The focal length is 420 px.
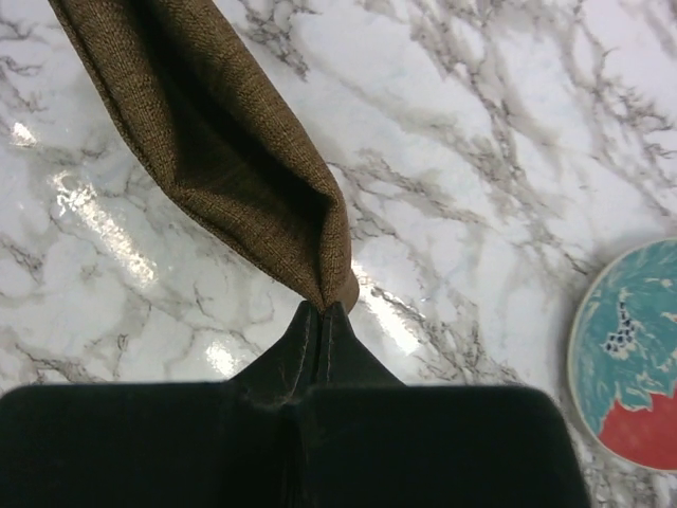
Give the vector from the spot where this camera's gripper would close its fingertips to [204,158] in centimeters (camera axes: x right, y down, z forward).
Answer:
(-3.6, -5.0, -2.0)

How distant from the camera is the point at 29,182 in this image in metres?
0.32

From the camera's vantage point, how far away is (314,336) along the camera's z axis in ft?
0.36

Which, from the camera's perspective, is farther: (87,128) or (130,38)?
(87,128)

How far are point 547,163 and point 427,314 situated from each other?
17.6cm

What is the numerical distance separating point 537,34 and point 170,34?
1.192 ft

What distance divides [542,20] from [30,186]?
45.7 cm

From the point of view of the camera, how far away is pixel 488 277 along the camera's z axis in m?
0.37

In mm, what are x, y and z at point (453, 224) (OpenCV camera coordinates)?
(99, -28, 368)

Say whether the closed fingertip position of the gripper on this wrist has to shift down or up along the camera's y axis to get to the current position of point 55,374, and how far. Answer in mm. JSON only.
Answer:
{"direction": "down", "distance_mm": 75}

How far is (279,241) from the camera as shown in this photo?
5.18 inches

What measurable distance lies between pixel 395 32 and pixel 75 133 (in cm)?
27.5

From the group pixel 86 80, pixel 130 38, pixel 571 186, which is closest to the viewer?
pixel 130 38

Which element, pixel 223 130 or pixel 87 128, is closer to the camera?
pixel 223 130

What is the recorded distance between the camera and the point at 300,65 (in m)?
0.34

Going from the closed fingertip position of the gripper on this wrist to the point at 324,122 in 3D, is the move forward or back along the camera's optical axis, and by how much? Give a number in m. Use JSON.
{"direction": "forward", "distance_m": 0.200}

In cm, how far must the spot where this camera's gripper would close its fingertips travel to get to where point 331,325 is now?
3.2

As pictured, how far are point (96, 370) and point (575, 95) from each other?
1.580 feet

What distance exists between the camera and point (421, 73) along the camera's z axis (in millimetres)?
358

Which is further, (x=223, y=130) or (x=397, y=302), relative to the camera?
(x=397, y=302)

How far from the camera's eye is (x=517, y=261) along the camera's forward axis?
14.84 inches

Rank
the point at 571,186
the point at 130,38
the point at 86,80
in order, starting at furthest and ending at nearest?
the point at 571,186 > the point at 86,80 > the point at 130,38

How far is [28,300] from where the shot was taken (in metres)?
0.33

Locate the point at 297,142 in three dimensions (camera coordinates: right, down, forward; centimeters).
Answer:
(-1.3, -3.5, 12.7)

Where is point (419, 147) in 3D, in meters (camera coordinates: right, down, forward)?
(0.068, -0.094, 0.361)

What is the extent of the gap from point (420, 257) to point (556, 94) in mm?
196

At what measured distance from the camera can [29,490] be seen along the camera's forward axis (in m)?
0.03
